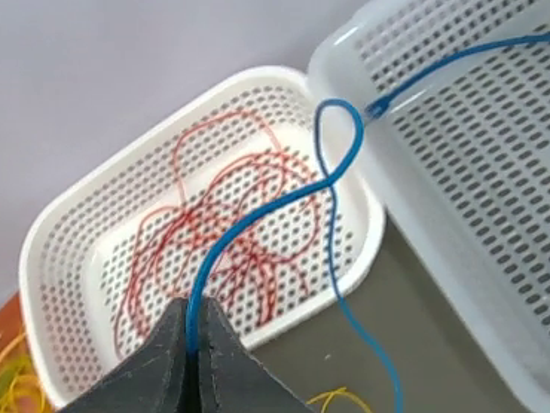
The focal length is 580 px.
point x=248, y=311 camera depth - 55.5cm
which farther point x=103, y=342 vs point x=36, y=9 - Point x=103, y=342
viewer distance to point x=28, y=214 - 61.0cm
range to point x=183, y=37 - 51.4cm
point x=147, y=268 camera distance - 61.7cm
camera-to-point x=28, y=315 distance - 55.4cm
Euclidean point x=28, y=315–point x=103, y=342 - 8.5cm
